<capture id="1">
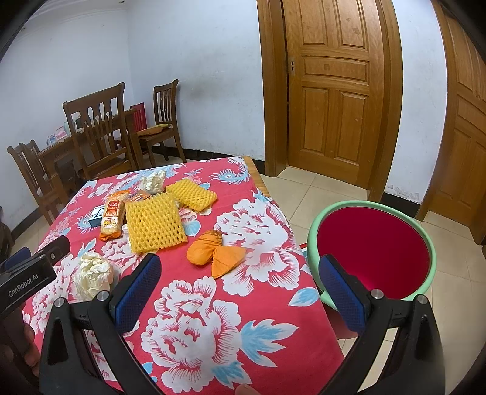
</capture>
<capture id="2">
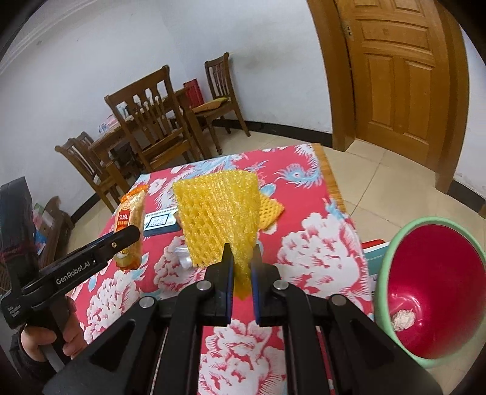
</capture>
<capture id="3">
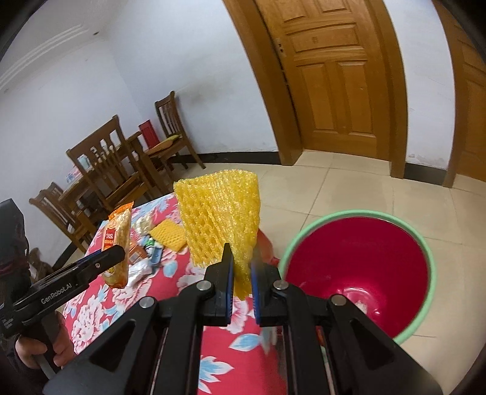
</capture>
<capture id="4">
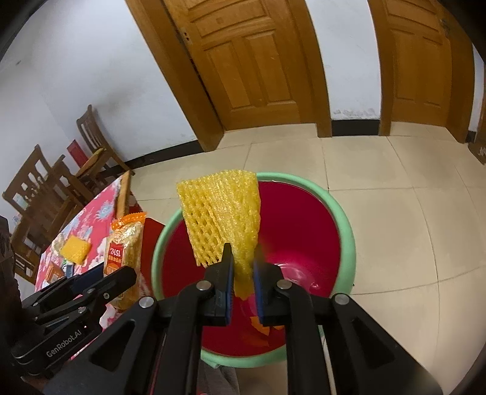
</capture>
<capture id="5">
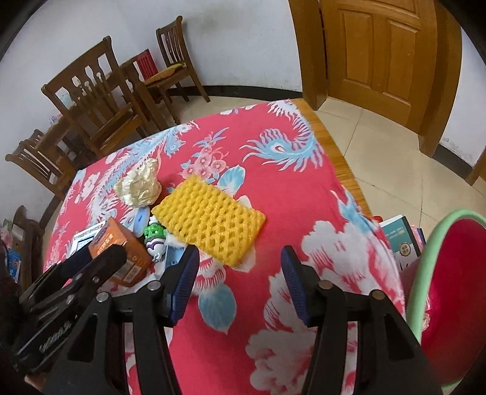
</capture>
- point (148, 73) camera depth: 1576 millimeters
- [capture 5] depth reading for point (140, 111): 880 millimeters
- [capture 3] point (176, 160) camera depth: 2363 millimeters
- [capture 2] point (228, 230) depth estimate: 127 millimeters
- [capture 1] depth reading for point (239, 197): 348 millimeters
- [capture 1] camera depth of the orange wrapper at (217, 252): 221 millimeters
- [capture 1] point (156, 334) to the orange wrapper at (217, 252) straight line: 124 millimeters
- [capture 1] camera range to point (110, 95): 769 millimeters
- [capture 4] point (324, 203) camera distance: 185 millimeters
